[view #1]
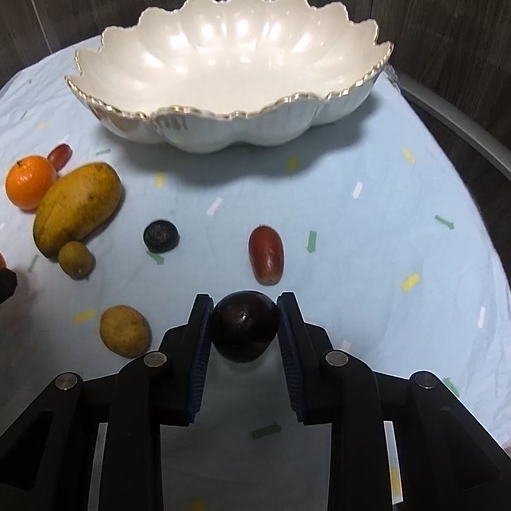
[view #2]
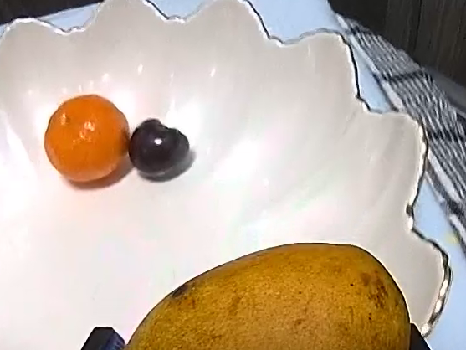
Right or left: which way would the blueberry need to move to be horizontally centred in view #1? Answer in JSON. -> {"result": "right"}
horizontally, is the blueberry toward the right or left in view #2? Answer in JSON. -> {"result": "left"}
